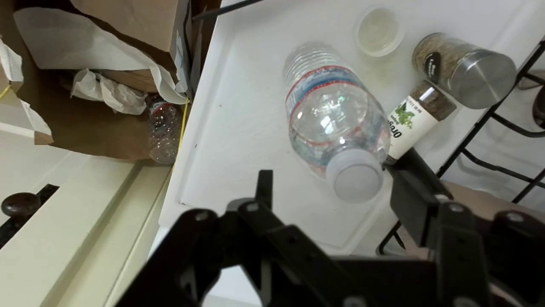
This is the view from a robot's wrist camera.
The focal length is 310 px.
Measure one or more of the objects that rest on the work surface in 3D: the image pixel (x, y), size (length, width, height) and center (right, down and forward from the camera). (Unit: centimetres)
- glass spice jar: [477, 77], [4.2, 4.1, 9.6], [16.2, -8.0, 27.9] cm

